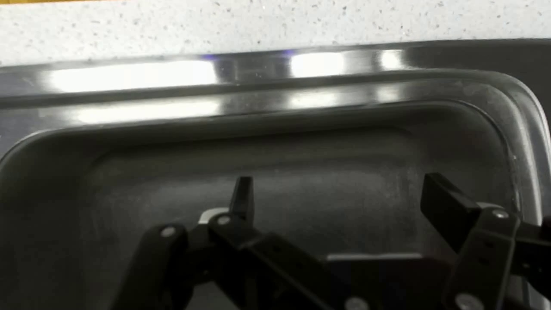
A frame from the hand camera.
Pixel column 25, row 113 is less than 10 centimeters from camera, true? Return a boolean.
false

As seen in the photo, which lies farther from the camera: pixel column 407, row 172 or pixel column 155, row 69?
pixel column 407, row 172

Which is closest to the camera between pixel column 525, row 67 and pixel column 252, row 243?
pixel column 252, row 243

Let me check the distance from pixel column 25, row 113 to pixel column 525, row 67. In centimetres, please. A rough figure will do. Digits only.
32

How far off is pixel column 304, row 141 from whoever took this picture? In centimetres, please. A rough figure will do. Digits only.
31

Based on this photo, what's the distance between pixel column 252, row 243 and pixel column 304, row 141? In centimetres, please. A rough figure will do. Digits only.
22

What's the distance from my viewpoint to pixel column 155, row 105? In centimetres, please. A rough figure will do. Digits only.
19

